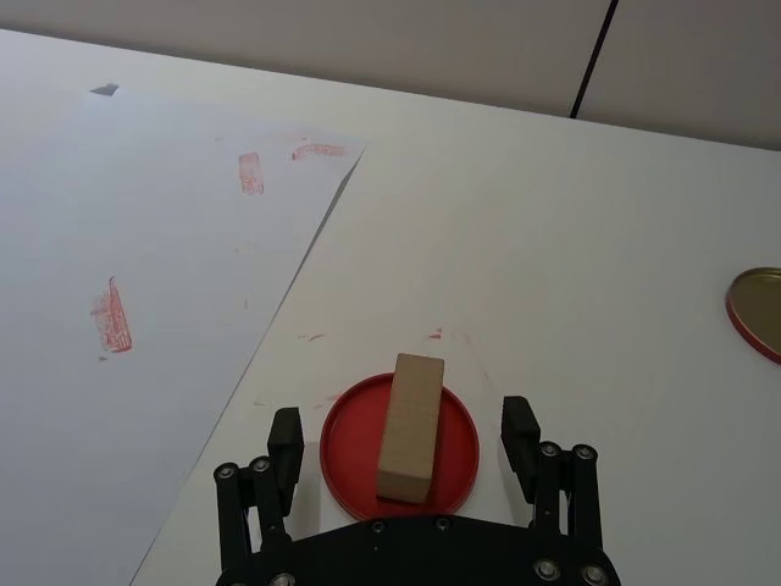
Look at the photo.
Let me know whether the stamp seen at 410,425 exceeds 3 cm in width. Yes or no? No.
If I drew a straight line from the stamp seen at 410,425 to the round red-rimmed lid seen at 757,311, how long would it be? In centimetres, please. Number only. 20.4
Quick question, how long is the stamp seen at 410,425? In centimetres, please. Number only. 5.1
